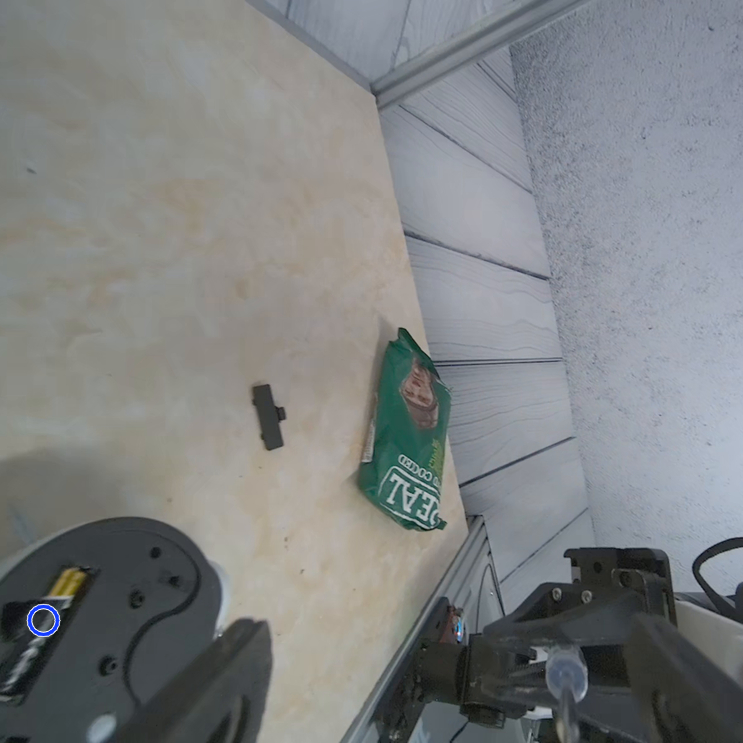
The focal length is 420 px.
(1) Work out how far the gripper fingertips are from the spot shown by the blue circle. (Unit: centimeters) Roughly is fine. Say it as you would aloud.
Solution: Twenty centimetres
